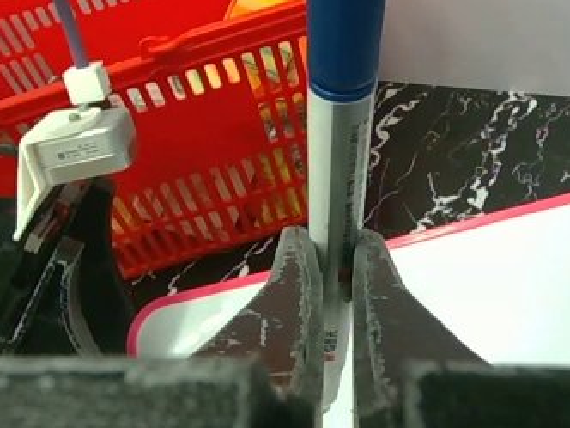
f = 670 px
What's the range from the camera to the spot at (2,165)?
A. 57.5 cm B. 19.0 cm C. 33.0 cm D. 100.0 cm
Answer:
A
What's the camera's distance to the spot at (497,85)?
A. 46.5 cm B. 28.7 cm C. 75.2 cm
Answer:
C
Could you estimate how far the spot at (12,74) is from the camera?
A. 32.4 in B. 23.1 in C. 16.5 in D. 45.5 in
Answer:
A
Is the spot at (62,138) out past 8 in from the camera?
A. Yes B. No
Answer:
A
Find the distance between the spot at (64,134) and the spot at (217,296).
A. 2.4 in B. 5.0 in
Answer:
B
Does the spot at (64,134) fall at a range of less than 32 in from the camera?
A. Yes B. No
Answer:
A
